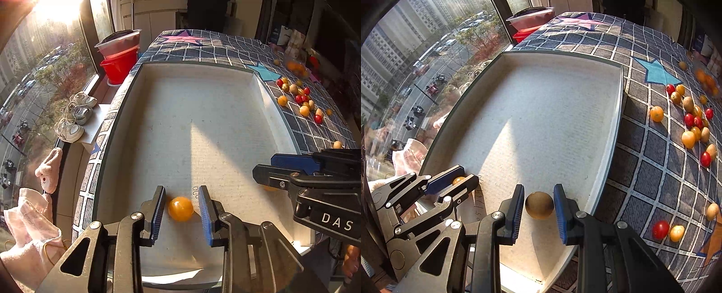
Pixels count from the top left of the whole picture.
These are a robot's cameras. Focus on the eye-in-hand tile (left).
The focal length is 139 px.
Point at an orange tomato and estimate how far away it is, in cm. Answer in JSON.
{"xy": [181, 208], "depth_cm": 10.8}
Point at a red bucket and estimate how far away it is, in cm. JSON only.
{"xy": [118, 65], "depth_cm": 84.4}
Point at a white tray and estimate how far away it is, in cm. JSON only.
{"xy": [266, 95], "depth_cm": 18.1}
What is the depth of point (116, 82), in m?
0.978
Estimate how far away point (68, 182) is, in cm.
59.6
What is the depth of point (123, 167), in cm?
13.9
